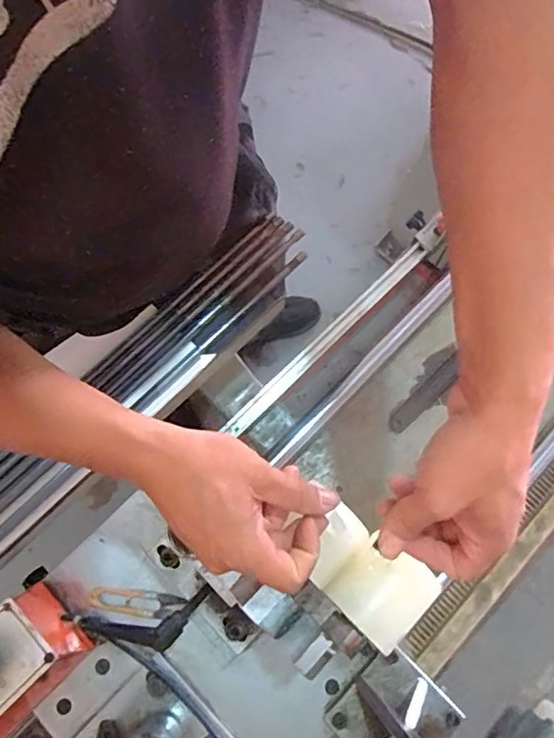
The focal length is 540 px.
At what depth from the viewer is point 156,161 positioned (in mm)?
456

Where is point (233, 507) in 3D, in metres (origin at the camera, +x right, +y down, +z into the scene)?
(-0.028, 0.087, 0.344)

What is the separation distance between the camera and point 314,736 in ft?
1.776

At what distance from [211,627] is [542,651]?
3.560 feet

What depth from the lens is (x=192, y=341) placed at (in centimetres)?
64.3

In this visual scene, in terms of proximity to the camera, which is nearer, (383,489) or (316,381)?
(383,489)

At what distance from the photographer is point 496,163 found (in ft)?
0.967

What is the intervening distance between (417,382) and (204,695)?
0.453 m

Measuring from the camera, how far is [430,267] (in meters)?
1.382

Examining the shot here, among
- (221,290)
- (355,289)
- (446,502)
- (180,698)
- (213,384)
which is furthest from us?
(355,289)

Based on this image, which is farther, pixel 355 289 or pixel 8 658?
pixel 355 289

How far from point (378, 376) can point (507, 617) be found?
0.944m

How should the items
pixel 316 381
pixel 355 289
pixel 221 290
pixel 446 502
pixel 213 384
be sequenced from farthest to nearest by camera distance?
1. pixel 355 289
2. pixel 316 381
3. pixel 213 384
4. pixel 221 290
5. pixel 446 502

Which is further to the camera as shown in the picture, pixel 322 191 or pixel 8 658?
pixel 322 191

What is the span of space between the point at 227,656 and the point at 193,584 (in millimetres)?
79

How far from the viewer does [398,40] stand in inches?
68.48

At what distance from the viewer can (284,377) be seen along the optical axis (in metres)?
0.744

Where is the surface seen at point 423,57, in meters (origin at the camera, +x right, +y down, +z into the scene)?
(0.464, -0.985, 1.718)

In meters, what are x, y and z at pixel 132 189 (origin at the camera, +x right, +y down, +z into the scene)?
(-0.122, -0.152, 0.459)

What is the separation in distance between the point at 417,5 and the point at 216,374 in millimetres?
1526

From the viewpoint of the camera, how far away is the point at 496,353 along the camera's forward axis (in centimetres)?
30.8

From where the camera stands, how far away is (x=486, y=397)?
1.031 ft

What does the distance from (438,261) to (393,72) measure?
2.618 ft
